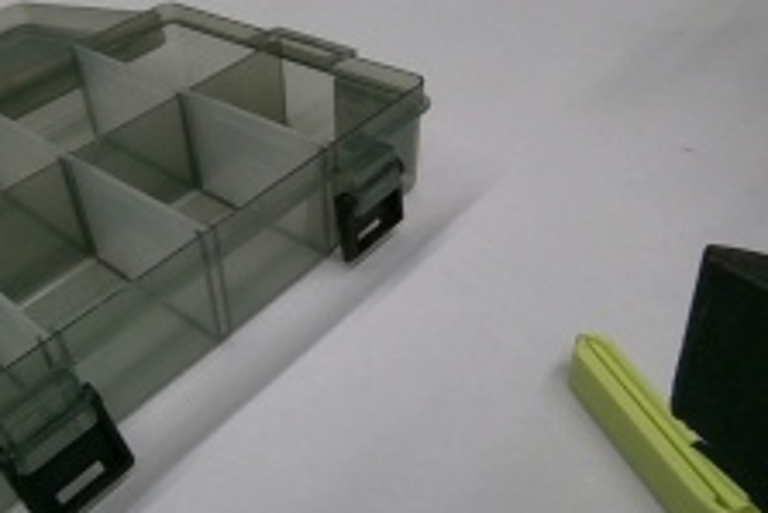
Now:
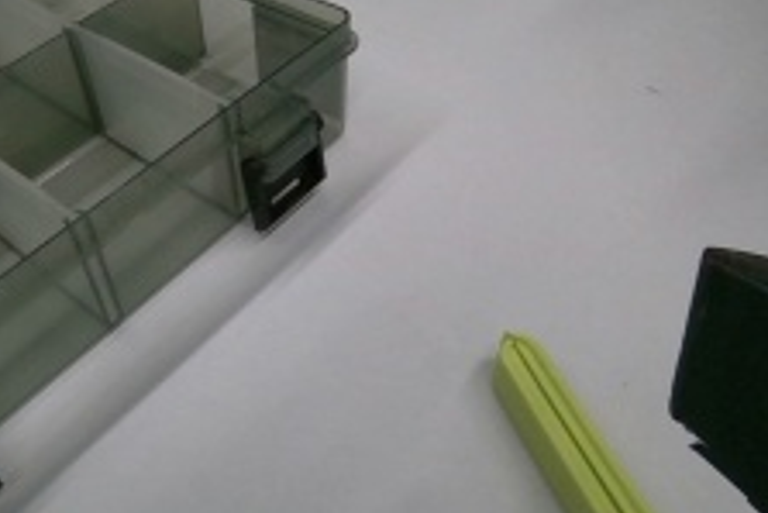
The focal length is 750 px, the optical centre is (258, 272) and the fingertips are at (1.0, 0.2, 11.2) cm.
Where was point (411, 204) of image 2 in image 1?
[480, 241]
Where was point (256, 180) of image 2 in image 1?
[348, 213]
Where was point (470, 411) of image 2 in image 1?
[550, 404]
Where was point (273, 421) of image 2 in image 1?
[373, 415]
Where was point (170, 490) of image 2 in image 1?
[285, 469]
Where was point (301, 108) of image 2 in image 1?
[386, 153]
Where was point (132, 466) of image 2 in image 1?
[248, 450]
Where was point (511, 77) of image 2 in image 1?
[560, 141]
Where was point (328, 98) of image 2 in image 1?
[406, 149]
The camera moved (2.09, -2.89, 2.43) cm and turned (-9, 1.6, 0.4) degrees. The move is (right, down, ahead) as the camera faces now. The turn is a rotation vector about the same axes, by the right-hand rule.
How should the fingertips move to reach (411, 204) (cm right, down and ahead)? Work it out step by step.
Match in image 1: (480, 241)
Lens distortion: small
With the camera's turn undone = (480, 241) rotated by (9, -1.6, -0.4) degrees = (461, 120)
Disparity in y = 120 - 204 = -84 px
Pixels from centre = 120 - 272 = -152 px
Depth = (focal length * move down - pixels from centre * move ahead) / disparity = (750 * (-2.89) - (-152) * 2.43) / (-84) = (-2167.5 - (-369.36)) / (-84) = -1798.14 / (-84) = 21.4 cm
Right of the camera = (x - centre x) * depth / focal length = (411 - 258) * 21.4 / 750 = 4.4 cm
Down from the camera = (y - centre y) * depth / focal length = (204 - 272) * 21.4 / 750 = -1.9 cm
Offset = (right, down, depth) - fingertips = (4.4, -1.9, 21.4) - (1.0, 0.2, 11.2) = (3.4, -2.1, 10.2) cm
Between the fingers? no
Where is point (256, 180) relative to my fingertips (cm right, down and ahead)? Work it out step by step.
Match in image 1: (348, 213)
Lens distortion: small
With the camera's turn undone = (348, 213) rotated by (9, -1.6, -0.4) degrees = (328, 92)
Disparity in y = 92 - 180 = -88 px
Pixels from centre = 92 - 272 = -180 px
Depth = (focal length * move down - pixels from centre * move ahead) / disparity = (750 * (-2.89) - (-180) * 2.43) / (-88) = (-2167.5 - (-437.4)) / (-88) = -1730.1 / (-88) = 19.7 cm
Right of the camera = (x - centre x) * depth / focal length = (256 - 258) * 19.7 / 750 = -0.1 cm
Down from the camera = (y - centre y) * depth / focal length = (180 - 272) * 19.7 / 750 = -2.4 cm
Offset = (right, down, depth) - fingertips = (-0.1, -2.4, 19.7) - (1.0, 0.2, 11.2) = (-1.1, -2.6, 8.5) cm
Between the fingers? no
